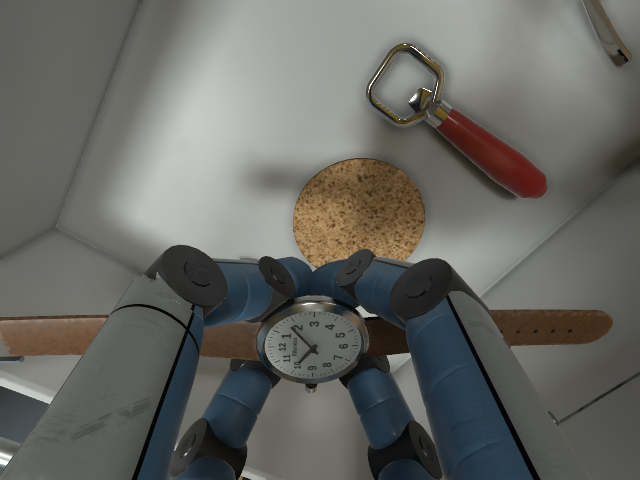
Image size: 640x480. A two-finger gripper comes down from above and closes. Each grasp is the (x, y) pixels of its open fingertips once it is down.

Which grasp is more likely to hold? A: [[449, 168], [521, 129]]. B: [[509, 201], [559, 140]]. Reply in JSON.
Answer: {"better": "A", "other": "off_balance"}

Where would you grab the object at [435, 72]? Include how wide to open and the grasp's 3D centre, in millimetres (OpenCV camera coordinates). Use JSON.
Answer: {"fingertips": [[439, 158], [483, 104]], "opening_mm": 41, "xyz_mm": [93, -71, 217]}

